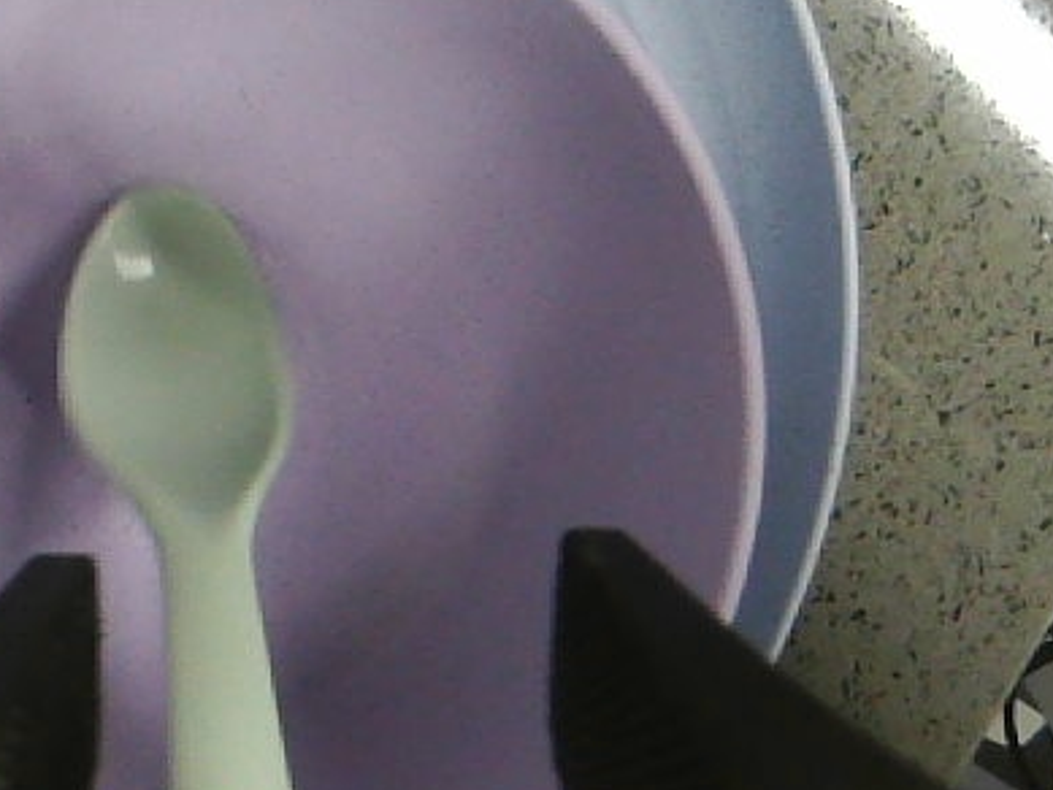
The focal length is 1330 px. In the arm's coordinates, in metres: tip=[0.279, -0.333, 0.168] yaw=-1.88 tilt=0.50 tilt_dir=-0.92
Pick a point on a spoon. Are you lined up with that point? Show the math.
Spoon: pixel (174, 385)
Going straight down, the gripper lands at: (228, 558)
Offset right in the image: about -0.003 m
Offset up in the image: about 0.019 m
Image right, in the arm's axes = (cos(yaw), sin(yaw)) = (cos(-1.88), sin(-1.88)) = (-0.304, -0.953)
Image up, in the arm's axes = (-sin(yaw), cos(yaw)) = (0.953, -0.304)
Move = offset right * image right + offset up * image up = -0.003 * (-0.304, -0.953) + 0.019 * (0.953, -0.304) = (0.019, -0.003) m
Target = tip + move = (0.279, -0.333) + (0.019, -0.003) = (0.298, -0.336) m
Distance to move = sqrt(0.019^2 + (-0.003)^2) = 0.019 m
Lined up (within 0.02 m)? 0.019 < 0.02, so yes
